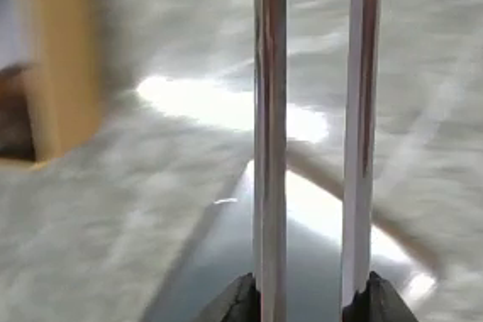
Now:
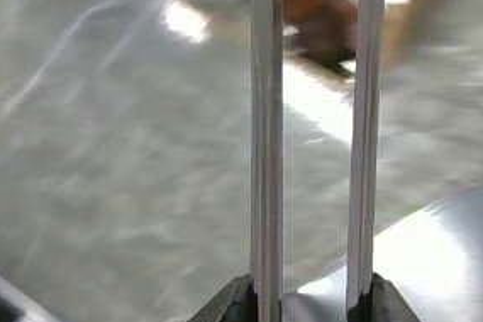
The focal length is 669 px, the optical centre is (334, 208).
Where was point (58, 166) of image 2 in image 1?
out of view
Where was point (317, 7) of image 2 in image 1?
out of view
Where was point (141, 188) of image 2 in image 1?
out of view
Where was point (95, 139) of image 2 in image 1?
out of view
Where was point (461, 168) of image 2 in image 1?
[208, 192]
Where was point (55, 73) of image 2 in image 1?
out of view
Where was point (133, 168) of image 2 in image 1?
out of view
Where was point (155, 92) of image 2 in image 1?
out of view
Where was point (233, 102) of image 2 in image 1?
out of view
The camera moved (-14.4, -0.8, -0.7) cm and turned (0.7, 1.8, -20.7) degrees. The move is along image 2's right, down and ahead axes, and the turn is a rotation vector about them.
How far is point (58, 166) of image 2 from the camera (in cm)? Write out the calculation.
In image 1: out of view, so can't triangulate
Depth by eye ≈ 45.5 cm
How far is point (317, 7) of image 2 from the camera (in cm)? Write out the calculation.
In image 1: out of view, so can't triangulate
Depth by eye ≈ 34.3 cm
